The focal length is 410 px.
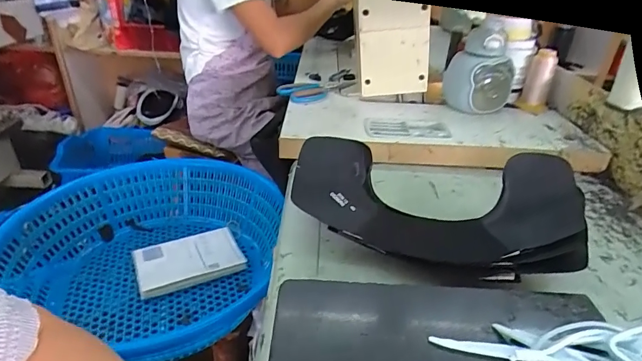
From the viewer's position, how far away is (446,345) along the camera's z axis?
0.336 metres

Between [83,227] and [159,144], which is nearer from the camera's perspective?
[83,227]

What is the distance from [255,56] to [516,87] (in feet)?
2.556

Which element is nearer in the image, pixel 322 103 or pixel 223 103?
pixel 322 103

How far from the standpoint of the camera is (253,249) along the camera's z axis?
0.926 meters

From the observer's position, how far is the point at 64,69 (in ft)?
6.849

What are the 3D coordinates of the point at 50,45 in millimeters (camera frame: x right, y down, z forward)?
(-1342, -672, 2028)

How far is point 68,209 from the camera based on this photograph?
0.883 meters

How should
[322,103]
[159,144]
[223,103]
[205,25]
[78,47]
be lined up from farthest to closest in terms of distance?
[78,47] > [159,144] > [205,25] > [223,103] > [322,103]

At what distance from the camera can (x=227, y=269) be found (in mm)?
823

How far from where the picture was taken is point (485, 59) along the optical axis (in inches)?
30.82

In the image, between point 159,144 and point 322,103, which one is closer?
point 322,103

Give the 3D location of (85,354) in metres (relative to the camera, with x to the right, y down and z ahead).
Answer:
(-0.159, 0.118, 0.276)

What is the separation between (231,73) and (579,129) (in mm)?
926

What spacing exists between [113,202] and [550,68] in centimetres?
99.6

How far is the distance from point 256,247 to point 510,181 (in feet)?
1.945

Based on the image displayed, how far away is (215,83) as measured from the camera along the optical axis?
3.861 ft

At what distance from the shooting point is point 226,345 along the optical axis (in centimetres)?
73.8

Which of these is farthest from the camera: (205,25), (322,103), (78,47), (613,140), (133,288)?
(78,47)

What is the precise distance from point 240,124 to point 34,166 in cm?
125.9

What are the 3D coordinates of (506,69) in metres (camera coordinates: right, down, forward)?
(0.367, -0.219, 0.810)

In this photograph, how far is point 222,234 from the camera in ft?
2.979

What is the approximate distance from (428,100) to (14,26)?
1880mm
